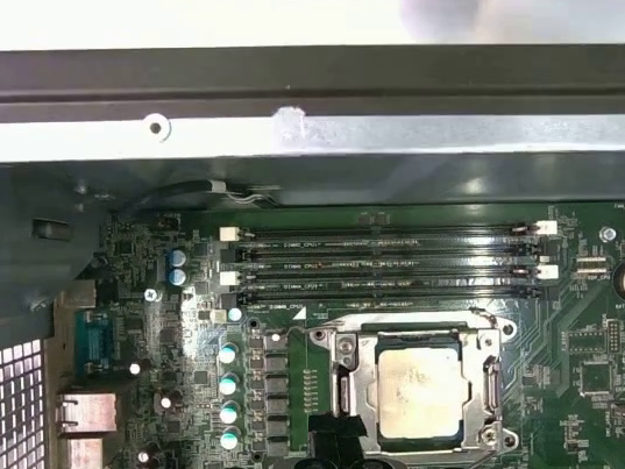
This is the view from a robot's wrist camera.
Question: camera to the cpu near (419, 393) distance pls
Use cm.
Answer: ~22.0 cm

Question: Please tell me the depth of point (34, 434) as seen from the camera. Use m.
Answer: ~0.179 m

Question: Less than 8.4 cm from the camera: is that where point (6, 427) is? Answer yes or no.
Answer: No

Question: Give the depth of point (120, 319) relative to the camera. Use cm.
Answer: ~22.7 cm

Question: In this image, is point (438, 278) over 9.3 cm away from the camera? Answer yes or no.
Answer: Yes

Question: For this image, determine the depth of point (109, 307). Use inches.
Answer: ~8.9 in

